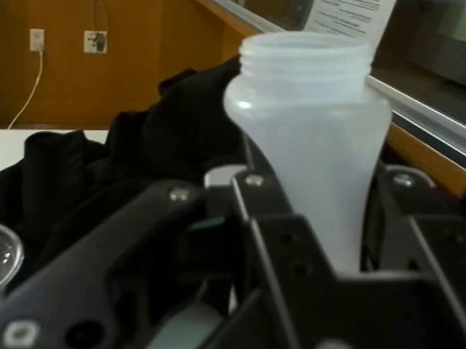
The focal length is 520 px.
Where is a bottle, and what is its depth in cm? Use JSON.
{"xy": [320, 148], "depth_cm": 15.1}
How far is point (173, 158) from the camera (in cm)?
45.2
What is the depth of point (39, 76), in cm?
307.6
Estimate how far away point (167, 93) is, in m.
0.498
